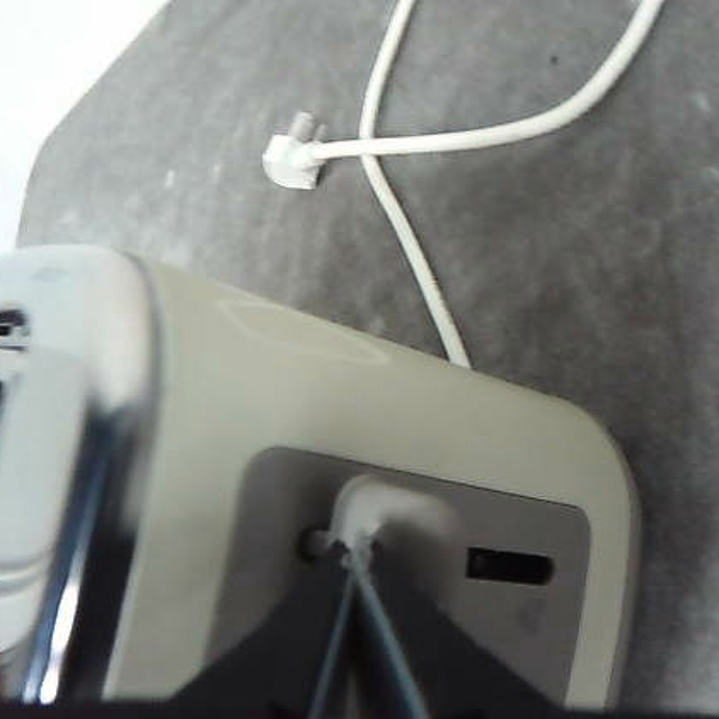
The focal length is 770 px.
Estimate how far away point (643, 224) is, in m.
0.252
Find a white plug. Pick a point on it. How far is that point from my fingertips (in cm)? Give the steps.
Where the fingertips would meet: pixel (368, 554), depth ≈ 13.4 cm
White plug: pixel (290, 162), depth ≈ 42.4 cm
Forward = object depth - fingertip depth = 42.4 - 13.4 = 29.0 cm
Right of the fingertips ≈ -4.3 cm
Down from the fingertips ≈ -16.0 cm
Total distance = √(forward² + right² + down²) = √(29.0² + (-4.3)² + (-16.0)²) = 33.4 cm
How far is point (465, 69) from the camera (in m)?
0.333
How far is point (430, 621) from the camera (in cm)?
10.0
